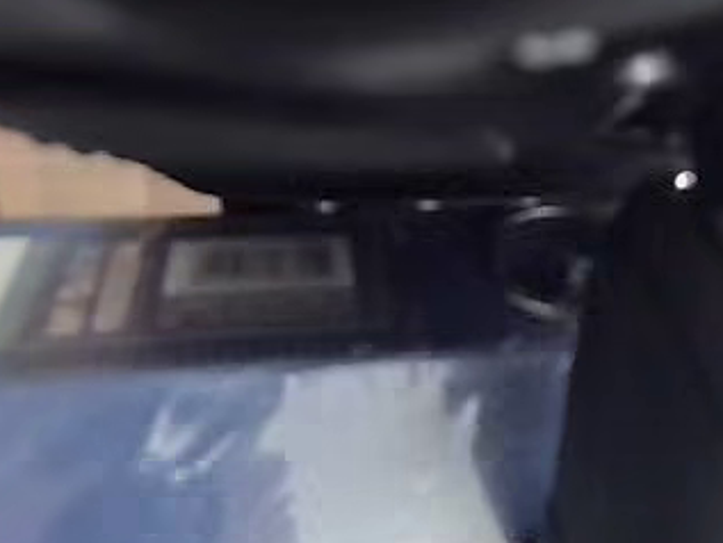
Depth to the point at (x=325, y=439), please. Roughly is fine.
3 inches
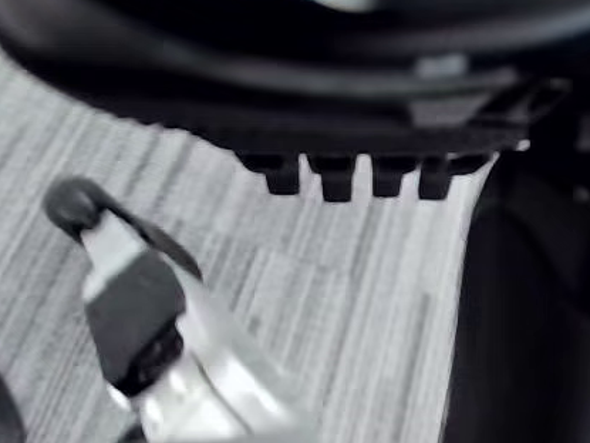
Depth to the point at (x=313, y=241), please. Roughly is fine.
23 inches
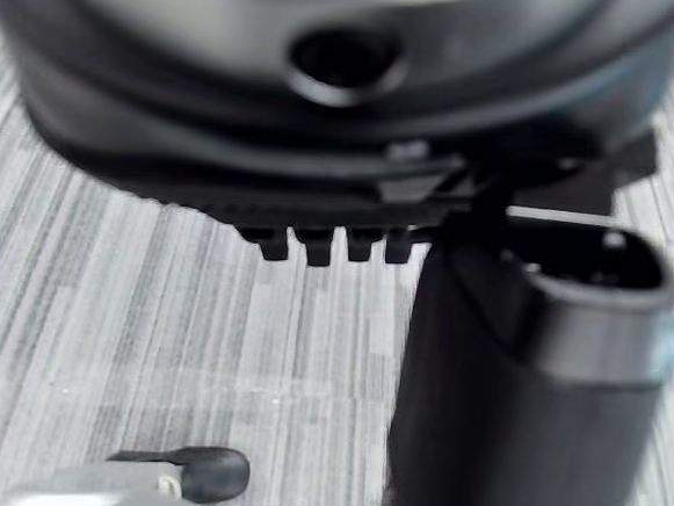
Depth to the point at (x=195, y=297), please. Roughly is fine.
22 inches
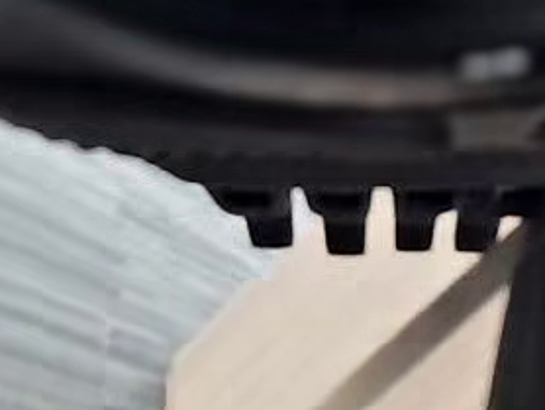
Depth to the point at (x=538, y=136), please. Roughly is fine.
2 inches
